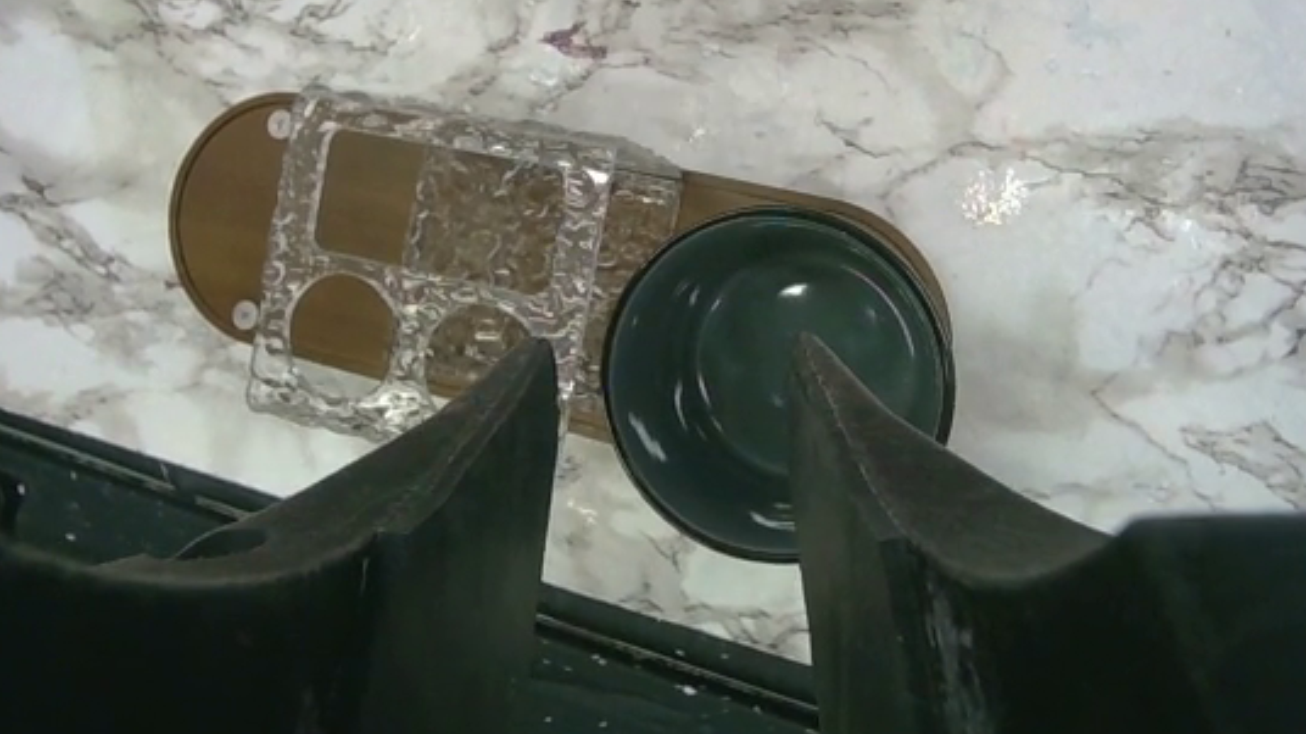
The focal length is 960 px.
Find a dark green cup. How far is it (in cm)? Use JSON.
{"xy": [712, 315], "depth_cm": 32.2}
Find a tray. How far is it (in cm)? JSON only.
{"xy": [225, 186], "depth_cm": 37.9}
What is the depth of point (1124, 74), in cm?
33.8
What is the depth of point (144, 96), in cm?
42.0
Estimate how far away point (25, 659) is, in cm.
4.0
